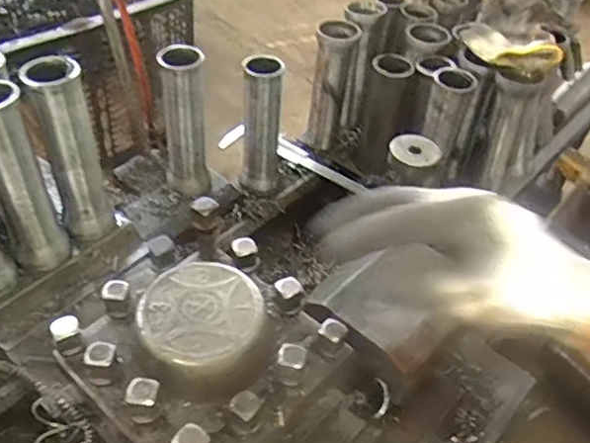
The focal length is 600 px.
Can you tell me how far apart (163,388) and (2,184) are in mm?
279

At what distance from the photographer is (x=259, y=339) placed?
0.38m

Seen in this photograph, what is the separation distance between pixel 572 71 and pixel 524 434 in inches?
38.49

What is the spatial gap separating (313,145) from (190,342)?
0.58 metres

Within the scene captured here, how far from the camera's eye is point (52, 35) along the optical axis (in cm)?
150.9

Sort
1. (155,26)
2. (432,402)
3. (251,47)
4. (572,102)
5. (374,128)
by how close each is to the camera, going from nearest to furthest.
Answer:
(432,402)
(374,128)
(572,102)
(155,26)
(251,47)

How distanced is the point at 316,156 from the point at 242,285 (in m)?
0.51

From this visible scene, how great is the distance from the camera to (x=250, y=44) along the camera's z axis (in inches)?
103.04

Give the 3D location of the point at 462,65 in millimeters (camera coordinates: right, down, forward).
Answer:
(210, -196, 764)

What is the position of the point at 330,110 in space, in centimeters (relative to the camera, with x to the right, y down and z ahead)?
(5.1, -15.9, 85.9)

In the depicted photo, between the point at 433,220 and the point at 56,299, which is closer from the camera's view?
the point at 433,220

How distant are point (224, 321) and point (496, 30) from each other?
609mm

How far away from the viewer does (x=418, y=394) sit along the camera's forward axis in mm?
598

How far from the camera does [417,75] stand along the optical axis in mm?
768

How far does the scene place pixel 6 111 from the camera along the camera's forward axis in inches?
19.74

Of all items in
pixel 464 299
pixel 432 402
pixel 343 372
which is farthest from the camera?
pixel 432 402

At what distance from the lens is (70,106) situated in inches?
21.62

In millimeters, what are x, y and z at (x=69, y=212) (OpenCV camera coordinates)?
(-237, -10, 621)

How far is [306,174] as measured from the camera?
2.829 feet

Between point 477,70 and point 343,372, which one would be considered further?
point 477,70

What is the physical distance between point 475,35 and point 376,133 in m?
0.18

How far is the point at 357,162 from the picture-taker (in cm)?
90.6

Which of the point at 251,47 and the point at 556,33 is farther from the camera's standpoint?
the point at 251,47
